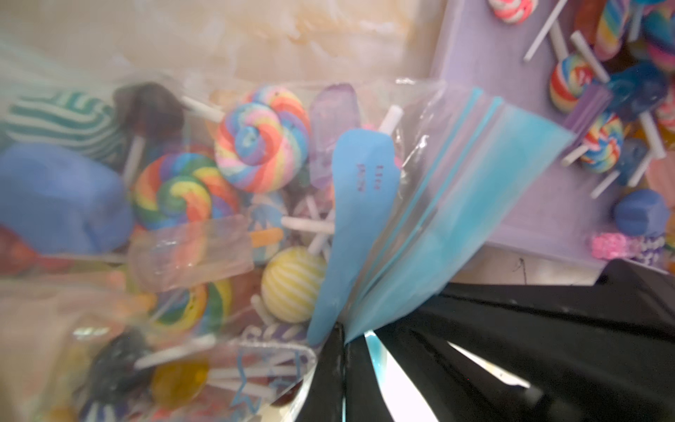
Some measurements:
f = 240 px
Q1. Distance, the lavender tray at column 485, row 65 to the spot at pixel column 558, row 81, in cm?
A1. 3.8 centimeters

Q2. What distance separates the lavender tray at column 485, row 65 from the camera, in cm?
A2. 9.5 centimeters

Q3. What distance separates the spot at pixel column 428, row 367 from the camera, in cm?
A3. 8.4 centimeters

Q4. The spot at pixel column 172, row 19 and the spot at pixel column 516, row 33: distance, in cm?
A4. 12.4 centimeters

